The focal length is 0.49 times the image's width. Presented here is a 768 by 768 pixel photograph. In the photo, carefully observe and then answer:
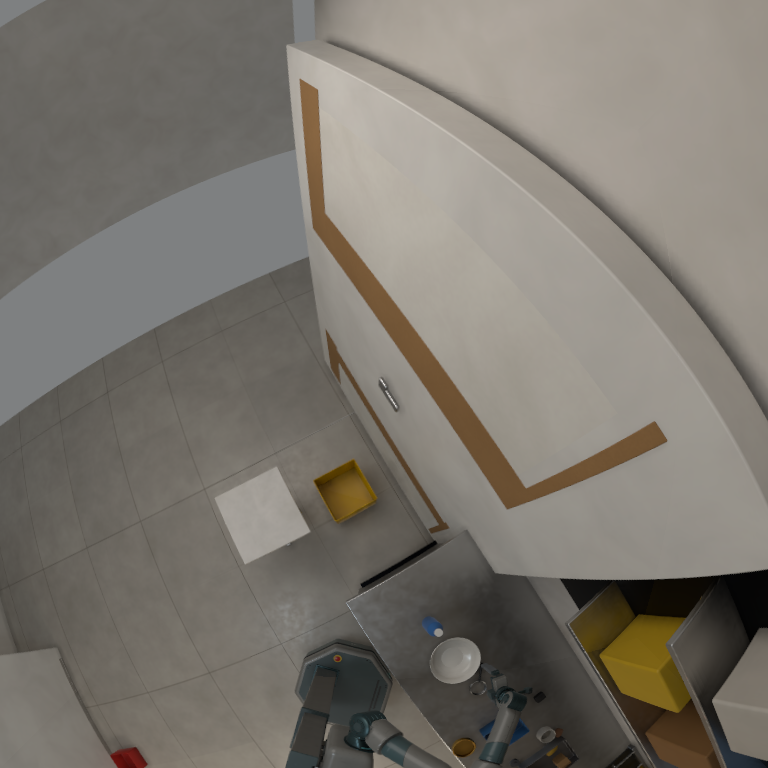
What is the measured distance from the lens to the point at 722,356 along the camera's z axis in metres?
0.40

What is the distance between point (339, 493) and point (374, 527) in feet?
1.09

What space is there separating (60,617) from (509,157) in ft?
12.52

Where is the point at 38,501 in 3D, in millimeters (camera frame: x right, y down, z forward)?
(-3003, 1021, 2163)

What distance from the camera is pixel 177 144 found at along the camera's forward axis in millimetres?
3305

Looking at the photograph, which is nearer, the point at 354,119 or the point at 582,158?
the point at 582,158

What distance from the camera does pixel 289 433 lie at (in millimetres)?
2629

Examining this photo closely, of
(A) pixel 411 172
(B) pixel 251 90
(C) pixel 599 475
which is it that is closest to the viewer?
(C) pixel 599 475

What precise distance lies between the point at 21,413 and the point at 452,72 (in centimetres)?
429.2

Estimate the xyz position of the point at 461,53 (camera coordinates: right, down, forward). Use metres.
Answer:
(0.165, -0.706, 0.570)

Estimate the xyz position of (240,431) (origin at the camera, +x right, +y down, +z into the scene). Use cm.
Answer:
(-105.5, 34.9, 260.9)

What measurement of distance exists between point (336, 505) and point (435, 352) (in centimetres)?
169.4

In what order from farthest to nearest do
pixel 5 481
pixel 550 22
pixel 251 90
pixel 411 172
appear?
pixel 251 90 > pixel 5 481 > pixel 411 172 > pixel 550 22

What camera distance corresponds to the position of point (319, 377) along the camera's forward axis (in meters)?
2.84

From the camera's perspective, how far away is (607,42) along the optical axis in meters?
0.32

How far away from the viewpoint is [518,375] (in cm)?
75.7

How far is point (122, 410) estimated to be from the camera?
259.9 centimetres

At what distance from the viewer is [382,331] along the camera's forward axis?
4.593 ft

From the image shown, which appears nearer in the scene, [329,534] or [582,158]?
[582,158]

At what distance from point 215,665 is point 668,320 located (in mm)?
2901

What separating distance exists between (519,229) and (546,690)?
189.5 cm

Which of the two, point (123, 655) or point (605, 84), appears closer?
point (605, 84)

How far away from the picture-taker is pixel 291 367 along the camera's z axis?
285.9 cm
